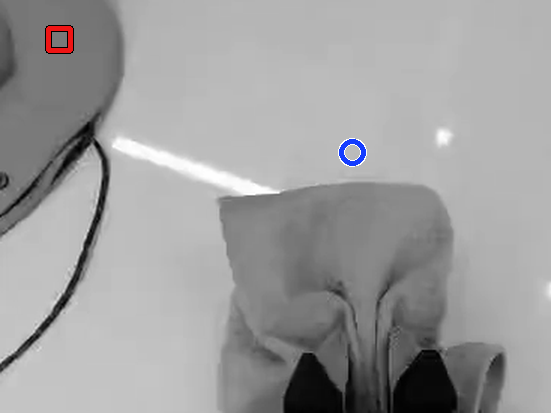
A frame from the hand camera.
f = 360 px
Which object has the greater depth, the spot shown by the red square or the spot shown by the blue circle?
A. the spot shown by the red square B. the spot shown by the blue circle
A
